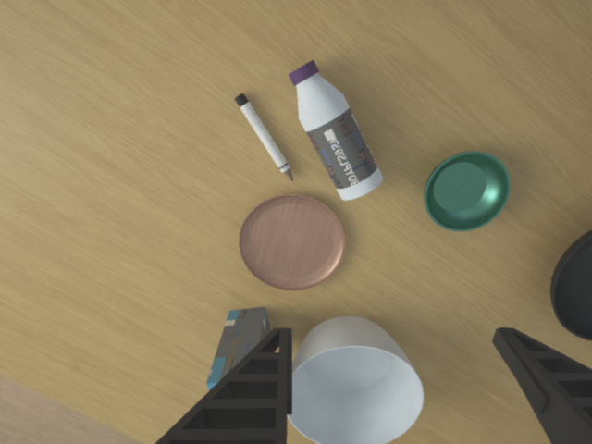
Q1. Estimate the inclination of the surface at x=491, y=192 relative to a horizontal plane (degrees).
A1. 44°

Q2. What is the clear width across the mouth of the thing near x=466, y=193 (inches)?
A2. 3.6 inches

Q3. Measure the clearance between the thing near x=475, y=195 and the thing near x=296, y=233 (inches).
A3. 4.0 inches

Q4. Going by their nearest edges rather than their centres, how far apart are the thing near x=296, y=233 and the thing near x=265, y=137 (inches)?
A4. 0.6 inches

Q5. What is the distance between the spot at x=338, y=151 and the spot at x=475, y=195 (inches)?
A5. 7.5 inches

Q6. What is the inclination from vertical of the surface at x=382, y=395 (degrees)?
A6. 17°

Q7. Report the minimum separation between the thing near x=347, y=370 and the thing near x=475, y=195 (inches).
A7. 6.2 inches

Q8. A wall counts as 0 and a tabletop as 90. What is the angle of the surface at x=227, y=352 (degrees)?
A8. 0°

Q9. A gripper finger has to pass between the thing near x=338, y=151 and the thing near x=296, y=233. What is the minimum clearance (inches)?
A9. 1.0 inches

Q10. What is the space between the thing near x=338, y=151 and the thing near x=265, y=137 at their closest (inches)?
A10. 1.6 inches

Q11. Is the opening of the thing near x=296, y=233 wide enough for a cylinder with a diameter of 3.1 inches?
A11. yes

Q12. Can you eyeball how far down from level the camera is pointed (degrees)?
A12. 68°

